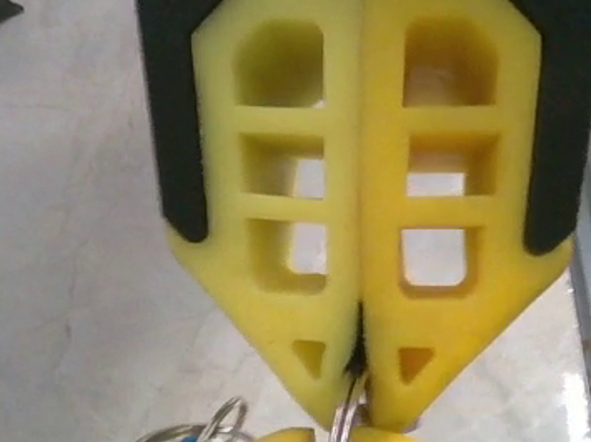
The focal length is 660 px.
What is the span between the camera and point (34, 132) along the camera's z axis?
40.0 centimetres

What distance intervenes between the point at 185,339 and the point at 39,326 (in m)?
0.072

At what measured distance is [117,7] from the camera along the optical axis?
1.562ft

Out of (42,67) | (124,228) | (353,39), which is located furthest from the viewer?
(42,67)

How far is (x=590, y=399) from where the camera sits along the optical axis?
0.891 feet

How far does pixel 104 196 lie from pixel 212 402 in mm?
139

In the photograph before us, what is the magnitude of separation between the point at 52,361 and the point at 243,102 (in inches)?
10.16

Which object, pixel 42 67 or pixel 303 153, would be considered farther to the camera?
pixel 42 67

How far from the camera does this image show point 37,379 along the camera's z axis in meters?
0.297

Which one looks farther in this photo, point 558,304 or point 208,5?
point 558,304

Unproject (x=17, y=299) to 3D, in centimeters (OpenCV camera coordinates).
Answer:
(-13.5, 3.9, 32.4)

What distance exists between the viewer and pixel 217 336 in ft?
0.995

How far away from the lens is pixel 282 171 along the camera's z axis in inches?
3.71

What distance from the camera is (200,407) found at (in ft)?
0.926

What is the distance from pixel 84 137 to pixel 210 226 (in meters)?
0.334

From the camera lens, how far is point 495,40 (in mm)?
70

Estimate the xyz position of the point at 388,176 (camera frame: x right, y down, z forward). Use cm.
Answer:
(1.1, -0.5, 7.7)

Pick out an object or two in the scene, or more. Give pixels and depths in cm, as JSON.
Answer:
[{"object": "desk", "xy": [4, 250], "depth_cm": 34.5}]
